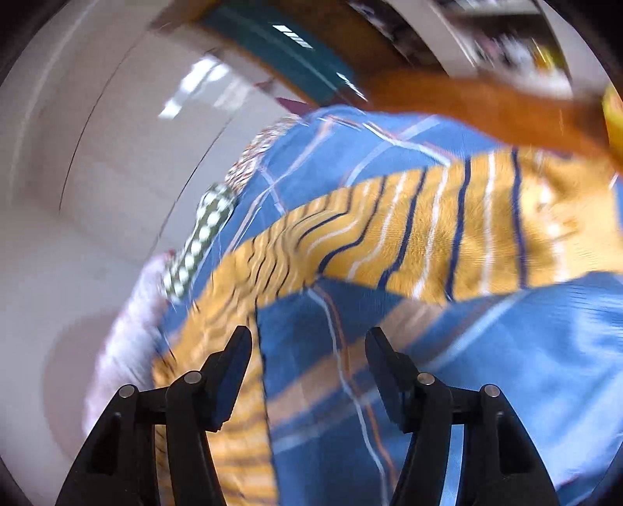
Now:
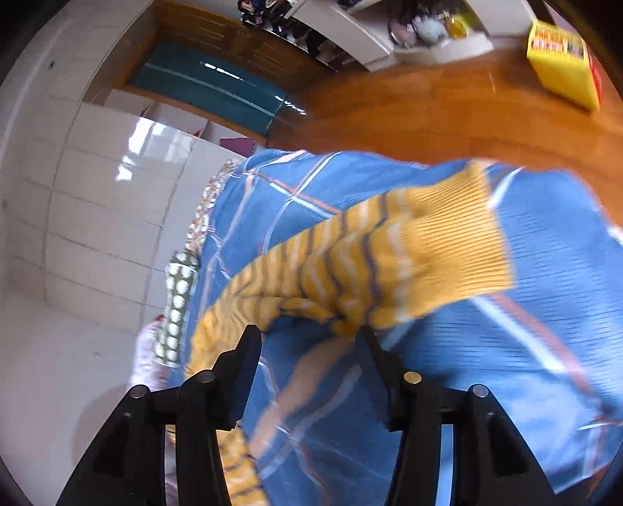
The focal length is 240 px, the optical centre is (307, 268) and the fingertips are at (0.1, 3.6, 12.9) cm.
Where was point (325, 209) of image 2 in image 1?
[441, 153]
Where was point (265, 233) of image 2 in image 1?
[353, 168]
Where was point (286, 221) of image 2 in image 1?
[383, 160]
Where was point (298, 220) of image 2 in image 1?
[402, 160]
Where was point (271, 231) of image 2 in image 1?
[363, 166]
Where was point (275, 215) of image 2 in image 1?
[367, 154]
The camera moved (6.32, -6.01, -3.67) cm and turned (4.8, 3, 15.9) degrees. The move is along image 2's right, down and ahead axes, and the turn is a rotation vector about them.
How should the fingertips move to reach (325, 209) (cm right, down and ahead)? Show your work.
Same point in image 1: (441, 153)
Lens distortion: too large to triangulate
Depth by eye ≈ 23.3 cm
Right of the camera ≈ 1.8 cm
Down from the camera ≈ -5.9 cm
Offset = (right, down, depth) − fingertips = (1.8, -5.9, 23.3) − (0.1, 3.6, 12.9) = (1.7, -9.5, 10.4) cm
Between the fingers? no
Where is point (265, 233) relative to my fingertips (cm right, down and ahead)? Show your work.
Same point in image 1: (353, 168)
Lens distortion: too large to triangulate
Depth by eye ≈ 32.4 cm
Right of the camera = (x − centre x) × depth / focal length = (265 − 307) × 32.4 / 240 = -5.7 cm
Down from the camera = (y − centre y) × depth / focal length = (233 − 268) × 32.4 / 240 = -4.7 cm
Offset = (right, down, depth) − fingertips = (-5.7, -4.7, 32.4) − (0.1, 3.6, 12.9) = (-5.8, -8.3, 19.5) cm
Between the fingers? no
